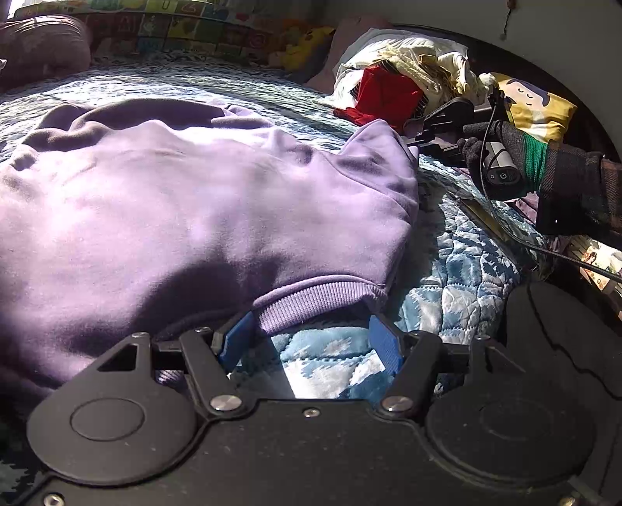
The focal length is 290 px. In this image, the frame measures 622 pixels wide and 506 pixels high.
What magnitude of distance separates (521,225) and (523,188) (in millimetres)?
309

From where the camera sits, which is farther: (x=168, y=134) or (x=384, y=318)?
(x=168, y=134)

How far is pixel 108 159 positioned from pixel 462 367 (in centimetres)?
29.5

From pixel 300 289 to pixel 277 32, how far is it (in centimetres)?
202.4

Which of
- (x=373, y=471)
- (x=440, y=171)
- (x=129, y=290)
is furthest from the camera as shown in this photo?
(x=440, y=171)

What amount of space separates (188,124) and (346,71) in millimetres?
868

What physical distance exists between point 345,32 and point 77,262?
164.7 centimetres

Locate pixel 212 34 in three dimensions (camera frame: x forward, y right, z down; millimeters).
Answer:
(1329, -611, -1329)

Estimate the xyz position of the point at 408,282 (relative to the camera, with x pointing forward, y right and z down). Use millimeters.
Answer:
(220, 75, 25)

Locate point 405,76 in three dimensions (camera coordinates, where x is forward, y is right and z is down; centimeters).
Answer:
(73.2, 28.0, -52.8)

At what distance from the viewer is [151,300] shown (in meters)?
0.118

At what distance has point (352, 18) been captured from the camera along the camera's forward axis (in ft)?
3.925

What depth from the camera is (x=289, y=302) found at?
16.6 cm

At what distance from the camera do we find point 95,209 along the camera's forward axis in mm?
150

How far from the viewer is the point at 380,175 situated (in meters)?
0.310

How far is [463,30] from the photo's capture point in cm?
94.2

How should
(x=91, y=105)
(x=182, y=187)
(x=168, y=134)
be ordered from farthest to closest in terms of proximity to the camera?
1. (x=91, y=105)
2. (x=168, y=134)
3. (x=182, y=187)

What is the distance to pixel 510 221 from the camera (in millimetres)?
488

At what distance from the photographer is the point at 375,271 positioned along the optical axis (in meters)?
0.197

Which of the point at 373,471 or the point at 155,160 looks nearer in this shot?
the point at 373,471

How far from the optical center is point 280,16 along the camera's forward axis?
56.69 inches

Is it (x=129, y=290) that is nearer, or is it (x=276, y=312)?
(x=129, y=290)

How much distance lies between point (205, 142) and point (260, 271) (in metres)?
0.215
